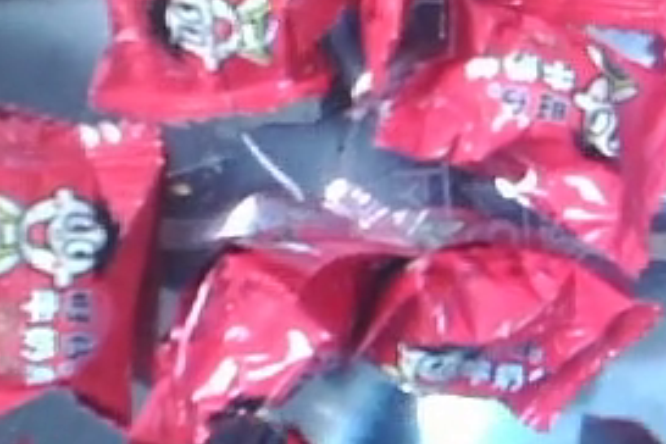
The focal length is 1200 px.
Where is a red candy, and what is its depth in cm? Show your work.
Position in the image: (518, 325)
Edge pixels: (383, 292), (608, 359)
Size in pixels = √((608 − 383)² + (359 − 292)²) = 235 px
Physical size ≈ 3.1 cm
Depth = focal length × physical size / size in pixels = 1200 × 3.1 / 235 = 15.8 cm
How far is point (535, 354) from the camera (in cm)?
15.7
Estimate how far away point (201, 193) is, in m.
0.167
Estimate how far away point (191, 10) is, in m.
0.148
